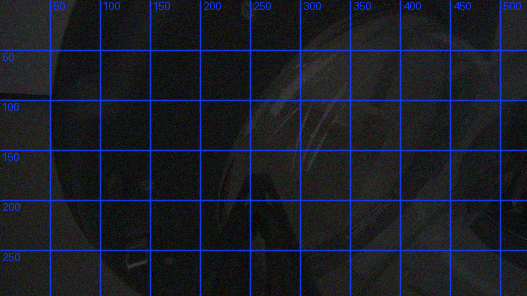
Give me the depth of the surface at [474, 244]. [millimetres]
346
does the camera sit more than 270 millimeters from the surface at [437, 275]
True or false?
true
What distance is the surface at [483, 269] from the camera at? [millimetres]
344
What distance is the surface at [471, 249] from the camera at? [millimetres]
352
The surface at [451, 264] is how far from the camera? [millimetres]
370
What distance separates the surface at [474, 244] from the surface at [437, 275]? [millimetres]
100
